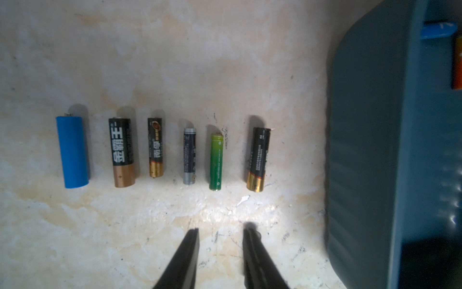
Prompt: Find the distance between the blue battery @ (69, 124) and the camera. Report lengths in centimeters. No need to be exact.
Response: Depth: 11 centimeters.

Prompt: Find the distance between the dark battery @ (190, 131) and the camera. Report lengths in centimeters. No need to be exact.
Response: Depth: 12 centimeters.

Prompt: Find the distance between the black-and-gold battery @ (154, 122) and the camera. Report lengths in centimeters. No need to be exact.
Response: Depth: 12 centimeters.

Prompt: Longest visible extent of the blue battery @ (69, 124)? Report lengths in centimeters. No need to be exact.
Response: Roughly 5 centimeters at its longest.

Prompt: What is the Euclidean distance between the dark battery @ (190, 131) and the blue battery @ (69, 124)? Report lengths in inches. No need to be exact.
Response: Approximately 3 inches.

